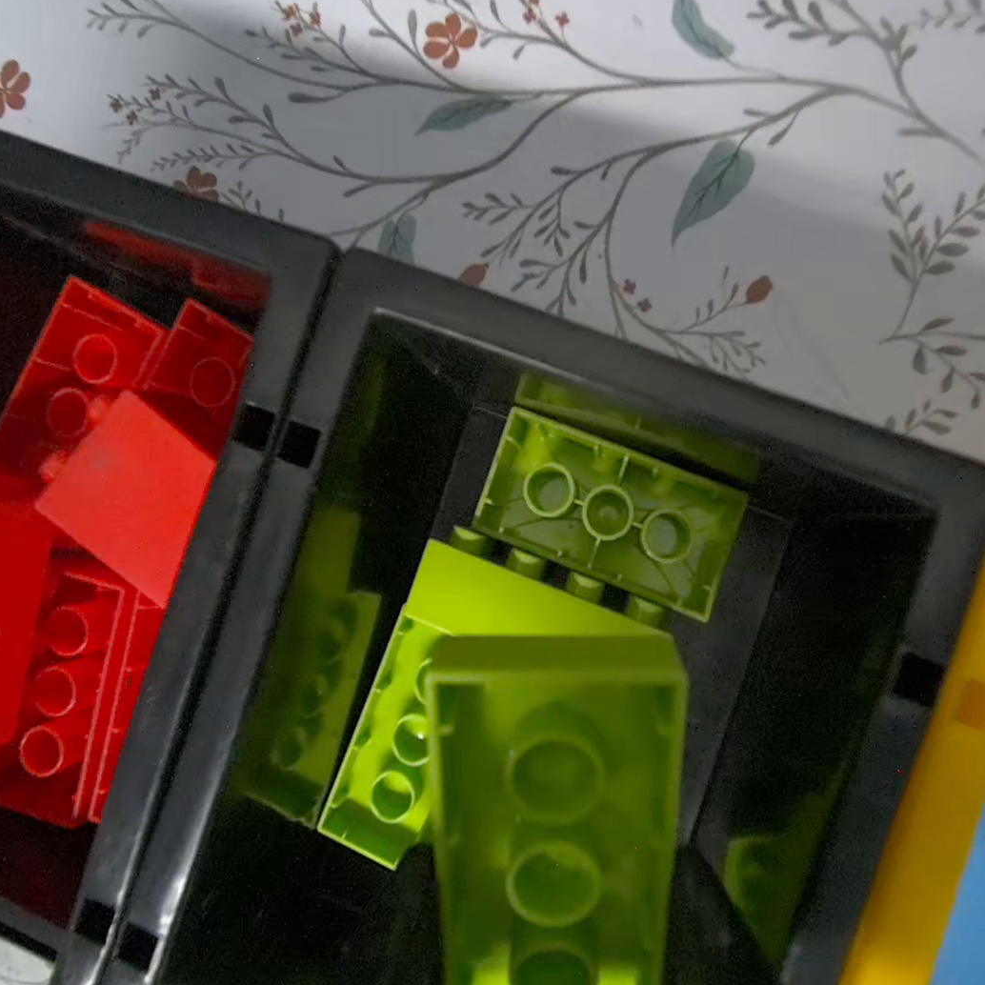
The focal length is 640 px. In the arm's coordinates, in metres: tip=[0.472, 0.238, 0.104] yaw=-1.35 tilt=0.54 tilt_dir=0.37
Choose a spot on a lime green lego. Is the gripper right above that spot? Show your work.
Lime green lego: pixel (556, 749)
Going straight down, the gripper lands at: (566, 883)
Error right in the image ≈ 0.001 m
Error up in the image ≈ 0.022 m
Image right, in the arm's axes = (cos(yaw), sin(yaw)) = (cos(-1.35), sin(-1.35)) = (0.219, -0.976)
Image up, in the arm's axes = (-sin(yaw), cos(yaw)) = (0.976, 0.219)
Move = error right × image right + error up × image up = 0.001 × (0.219, -0.976) + 0.022 × (0.976, 0.219) = (0.022, 0.004) m
Goal = tip + move = (0.472, 0.238) + (0.022, 0.004) = (0.494, 0.242) m
Length of the move = √(0.022² + 0.004²) = 0.022 m
Lined up (within 0.02 m)? 0.022 ≥ 0.02, so no
